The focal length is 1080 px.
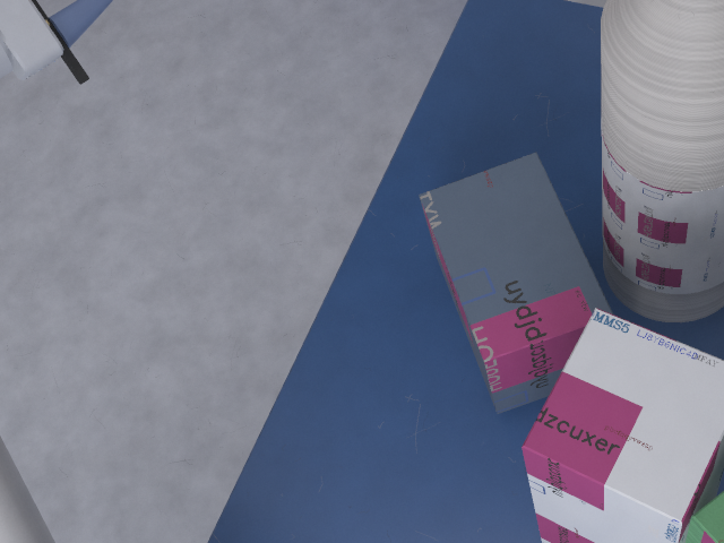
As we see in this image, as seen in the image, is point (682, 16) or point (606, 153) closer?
point (682, 16)

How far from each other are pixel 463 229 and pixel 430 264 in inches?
3.63

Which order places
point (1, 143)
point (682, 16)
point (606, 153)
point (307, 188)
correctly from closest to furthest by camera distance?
point (682, 16), point (606, 153), point (307, 188), point (1, 143)

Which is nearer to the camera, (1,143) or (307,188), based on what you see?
(307,188)

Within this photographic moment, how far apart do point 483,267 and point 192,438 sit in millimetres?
1106

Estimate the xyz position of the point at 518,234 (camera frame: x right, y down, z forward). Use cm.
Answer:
(9.2, -2.2, 63.7)

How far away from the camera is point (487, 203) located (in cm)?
65.1

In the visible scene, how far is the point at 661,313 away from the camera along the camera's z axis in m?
0.673

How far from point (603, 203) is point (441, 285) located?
0.451 feet

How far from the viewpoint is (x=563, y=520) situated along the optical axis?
1.682ft

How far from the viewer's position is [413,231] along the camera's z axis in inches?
29.51

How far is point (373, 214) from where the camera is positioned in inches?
30.02

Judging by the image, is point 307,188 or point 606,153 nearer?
point 606,153

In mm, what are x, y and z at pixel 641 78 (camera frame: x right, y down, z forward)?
(126, -87, 488)

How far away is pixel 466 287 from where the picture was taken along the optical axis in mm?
627

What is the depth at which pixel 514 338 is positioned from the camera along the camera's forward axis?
606 millimetres

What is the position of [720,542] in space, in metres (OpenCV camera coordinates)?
(0.142, 0.108, 0.431)

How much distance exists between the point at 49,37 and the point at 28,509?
14.72 inches

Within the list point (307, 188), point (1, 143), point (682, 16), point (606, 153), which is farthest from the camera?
point (1, 143)

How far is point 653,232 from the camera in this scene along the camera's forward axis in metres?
0.592

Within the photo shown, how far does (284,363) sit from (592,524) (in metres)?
1.215

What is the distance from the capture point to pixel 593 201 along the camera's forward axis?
73.2 centimetres
